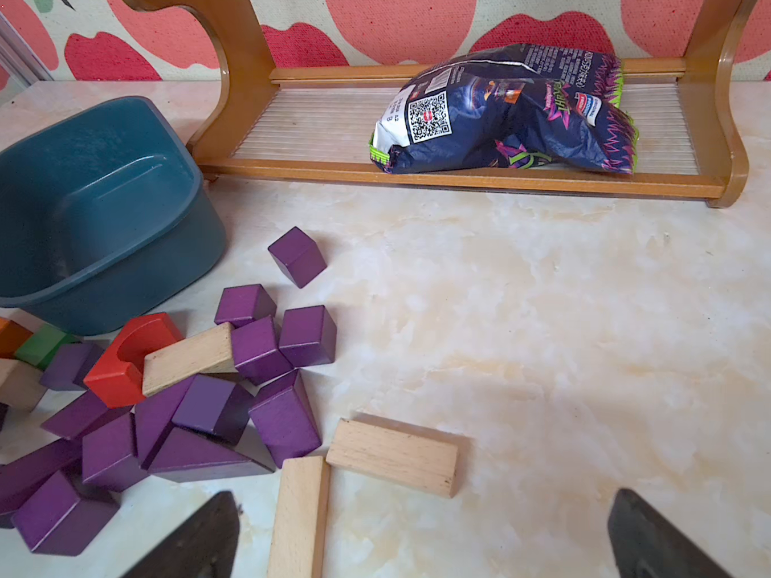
If you tore the picture into two strips with a vertical tear separating the purple brick seen at 69,510 from the purple cube seen at 297,253, which strip would the purple cube seen at 297,253 be on, the left or right strip? Answer in JSON. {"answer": "right"}
If the screen darkens row by row starting at the bottom, which of the purple cube seen at 297,253 or the purple brick seen at 69,510 goes dark first? Answer in JSON. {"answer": "the purple brick"}
Picture this frame reflected across its horizontal center line. On which side of the purple brick seen at 69,510, left or right, does the purple cube seen at 297,253 land? Answer in JSON. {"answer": "right"}
